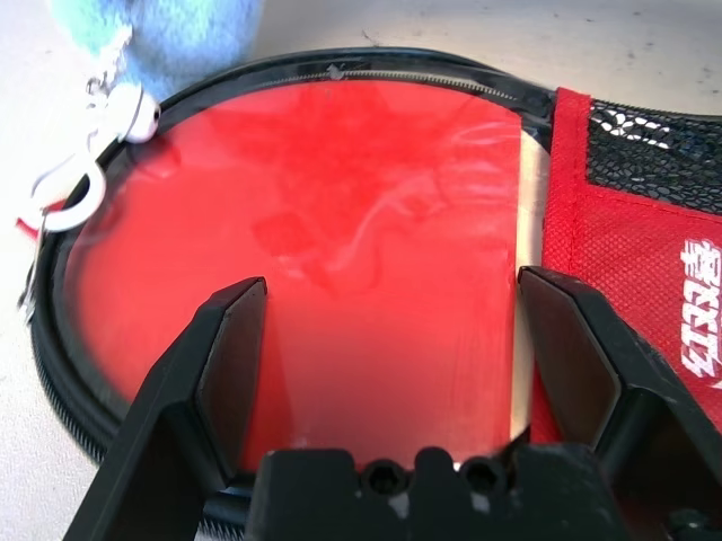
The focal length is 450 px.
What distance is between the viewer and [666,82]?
7.81 inches

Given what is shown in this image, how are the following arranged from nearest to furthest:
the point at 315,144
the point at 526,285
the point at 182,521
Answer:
1. the point at 182,521
2. the point at 526,285
3. the point at 315,144

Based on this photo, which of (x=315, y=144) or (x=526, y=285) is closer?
(x=526, y=285)

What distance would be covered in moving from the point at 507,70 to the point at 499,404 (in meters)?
0.17

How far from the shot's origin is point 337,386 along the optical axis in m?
0.12

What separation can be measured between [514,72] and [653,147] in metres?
0.09

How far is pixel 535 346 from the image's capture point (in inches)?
4.30

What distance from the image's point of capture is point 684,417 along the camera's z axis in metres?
0.07

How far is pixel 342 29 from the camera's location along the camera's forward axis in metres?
0.24

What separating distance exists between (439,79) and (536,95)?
0.04 metres

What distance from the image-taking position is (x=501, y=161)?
0.494 ft

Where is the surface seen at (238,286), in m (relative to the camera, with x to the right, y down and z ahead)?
(-0.032, 0.004, 0.115)

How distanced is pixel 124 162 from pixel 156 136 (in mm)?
17

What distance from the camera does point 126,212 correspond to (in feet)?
0.52

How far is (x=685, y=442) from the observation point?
6.5 centimetres

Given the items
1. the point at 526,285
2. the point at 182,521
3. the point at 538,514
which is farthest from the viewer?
the point at 526,285

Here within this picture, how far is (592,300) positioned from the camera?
3.65 inches

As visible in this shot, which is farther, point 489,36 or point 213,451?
point 489,36

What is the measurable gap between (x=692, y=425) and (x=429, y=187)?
0.329 ft

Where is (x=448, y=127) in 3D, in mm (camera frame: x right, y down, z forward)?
(32, -53, 163)

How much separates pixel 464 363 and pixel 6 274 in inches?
6.46

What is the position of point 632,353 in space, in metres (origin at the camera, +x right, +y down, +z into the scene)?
(0.048, 0.014, 0.079)

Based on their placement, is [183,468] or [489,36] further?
[489,36]
